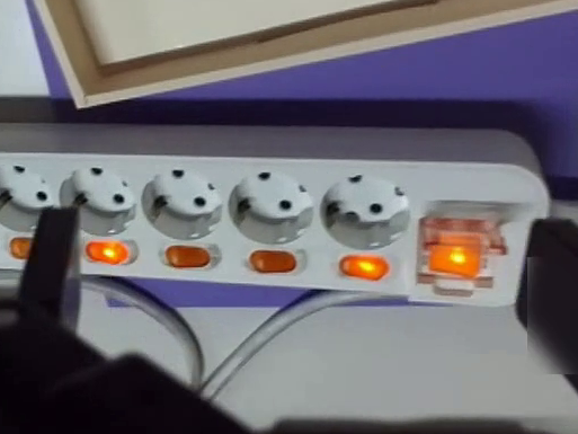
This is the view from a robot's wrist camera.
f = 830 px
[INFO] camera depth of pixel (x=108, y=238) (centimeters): 40.3
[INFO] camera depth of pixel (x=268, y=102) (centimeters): 39.8
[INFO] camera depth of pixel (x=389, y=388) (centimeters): 49.2
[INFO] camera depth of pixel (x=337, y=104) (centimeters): 39.6
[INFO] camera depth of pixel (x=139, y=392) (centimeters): 9.3
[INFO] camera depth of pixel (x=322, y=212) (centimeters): 38.4
